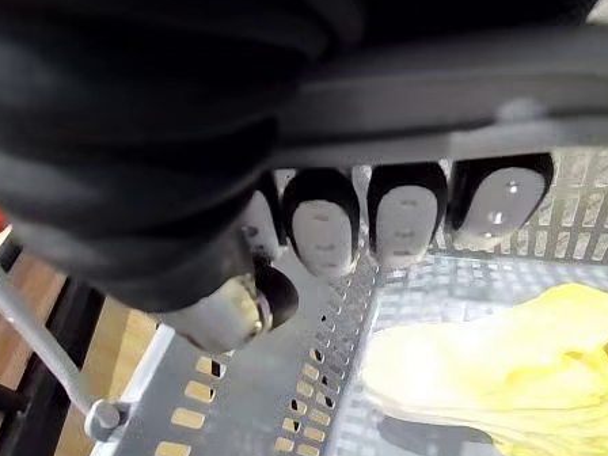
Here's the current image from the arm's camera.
Question: which is nearer, the point at (333, 268) or the handle at (557, 83)
Answer: The handle at (557, 83).

Question: camera to the point at (200, 398) distance pls
Answer: Approx. 19.9cm.

Question: quick q: the point at (554, 403) farther from cam than the point at (386, 263)? Answer yes or no.
Answer: Yes.

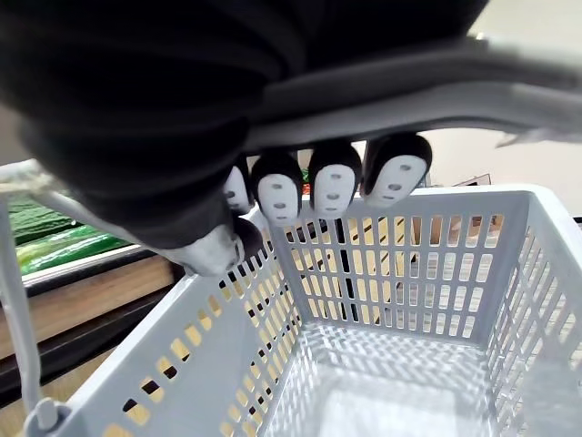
Question: which is nearer, the point at (561, 396) or the grey handle at (473, 86)
Answer: The grey handle at (473, 86).

Question: camera to the point at (86, 191) distance pls
Answer: Approx. 6.0cm.

Question: quick q: the point at (409, 178) farther from cam than the point at (526, 209)? Answer yes or no.
Answer: No.

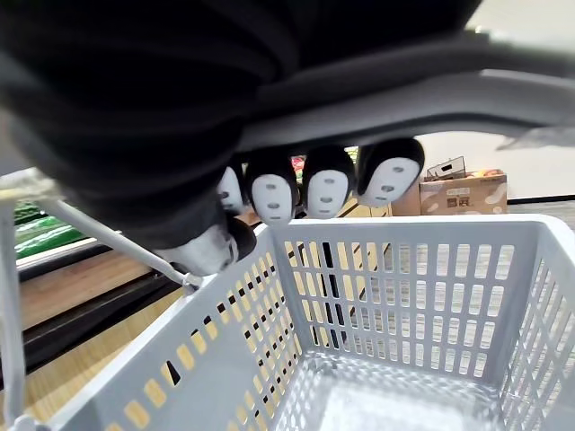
Question: which is nearer, the grey basket handle at (403, 99) or the point at (291, 412)
Answer: The grey basket handle at (403, 99).

Question: camera to the point at (310, 122) distance pls
Answer: Approx. 7.1cm.

Question: quick q: the point at (340, 336) farther from cam than the point at (368, 97)? Answer yes or no.
Answer: Yes.

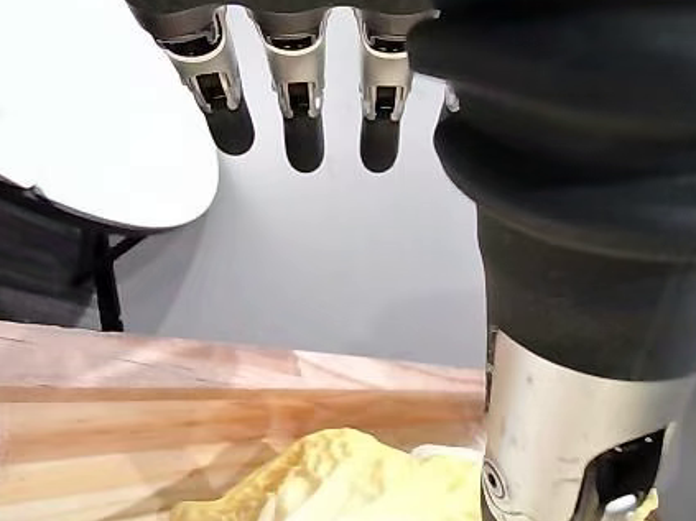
Question: which is nearer, the point at (214, 107) or the point at (152, 18)
Answer: The point at (152, 18).

Question: camera to the point at (596, 406) distance pls
Answer: Approx. 7.2cm.

Question: quick q: the point at (147, 214) farther from cam than the point at (40, 516)? Answer yes or no.
Answer: Yes.

